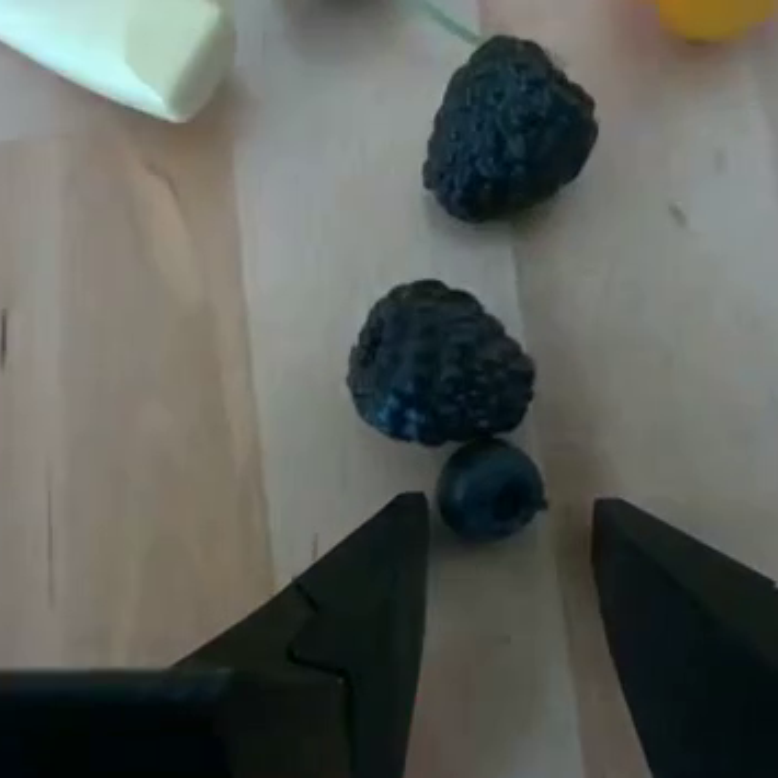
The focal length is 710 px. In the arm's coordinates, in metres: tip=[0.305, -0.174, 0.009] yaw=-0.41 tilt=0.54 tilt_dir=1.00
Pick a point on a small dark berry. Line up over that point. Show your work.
Small dark berry: pixel (489, 487)
Going straight down, the gripper lands at: (512, 525)
Error right in the picture ≈ -0.006 m
Error up in the picture ≈ 0.005 m
Picture right, in the arm's axes = (cos(yaw), sin(yaw)) = (cos(-0.41), sin(-0.41)) = (0.917, -0.399)
Picture up, in the arm's axes = (-sin(yaw), cos(yaw)) = (0.399, 0.917)
Move = error right * picture right + error up * picture up = -0.006 * (0.917, -0.399) + 0.005 * (0.399, 0.917) = (-0.004, 0.007) m
Target = tip + move = (0.305, -0.174) + (-0.004, 0.007) = (0.301, -0.167) m
Distance to move = sqrt((-0.004)^2 + 0.007^2) = 0.008 m
Lined up before the move (within 0.02 m)? 0.008 < 0.02, so yes
